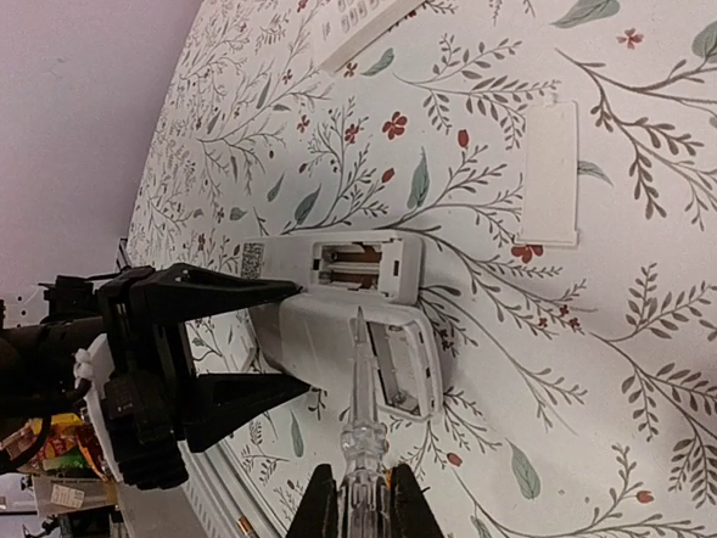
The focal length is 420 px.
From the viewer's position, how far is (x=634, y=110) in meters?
0.13

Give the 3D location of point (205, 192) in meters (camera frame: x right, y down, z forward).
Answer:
(-0.159, -0.079, 0.406)

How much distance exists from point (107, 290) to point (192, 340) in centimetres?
22.0

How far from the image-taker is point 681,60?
11.4cm

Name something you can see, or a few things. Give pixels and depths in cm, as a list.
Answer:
- flat white battery cover (549, 173): 15.5 cm

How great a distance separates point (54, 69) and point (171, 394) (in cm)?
64.8

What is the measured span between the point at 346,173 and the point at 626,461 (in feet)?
0.69

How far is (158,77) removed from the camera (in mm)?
629

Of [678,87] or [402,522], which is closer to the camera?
[402,522]

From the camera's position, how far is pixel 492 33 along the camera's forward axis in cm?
17.9

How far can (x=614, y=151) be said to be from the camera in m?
0.14

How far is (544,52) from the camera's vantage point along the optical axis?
15.9 cm

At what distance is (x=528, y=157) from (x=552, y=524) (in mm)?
153

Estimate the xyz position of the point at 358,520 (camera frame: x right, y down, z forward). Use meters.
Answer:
(0.000, 0.047, 0.069)

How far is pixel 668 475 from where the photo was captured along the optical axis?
0.349 ft

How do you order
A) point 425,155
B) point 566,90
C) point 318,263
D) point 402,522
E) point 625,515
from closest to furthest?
point 402,522 < point 625,515 < point 566,90 < point 425,155 < point 318,263

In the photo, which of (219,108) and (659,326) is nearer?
(659,326)

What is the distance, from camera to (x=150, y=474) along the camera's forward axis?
0.12m
